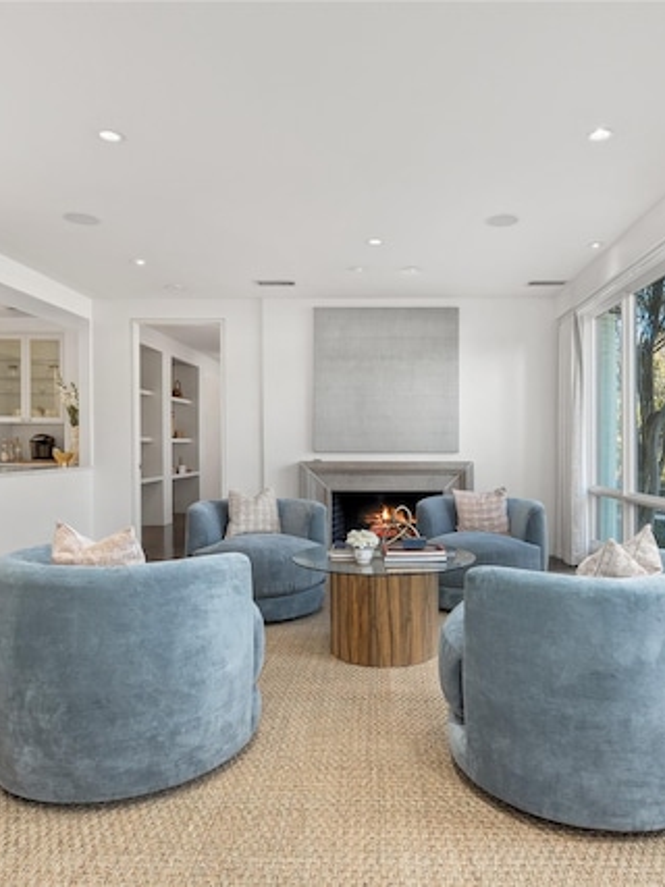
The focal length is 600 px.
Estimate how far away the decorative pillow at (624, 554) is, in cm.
200.6
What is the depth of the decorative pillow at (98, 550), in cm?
220.3
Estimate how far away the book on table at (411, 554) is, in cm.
341.4
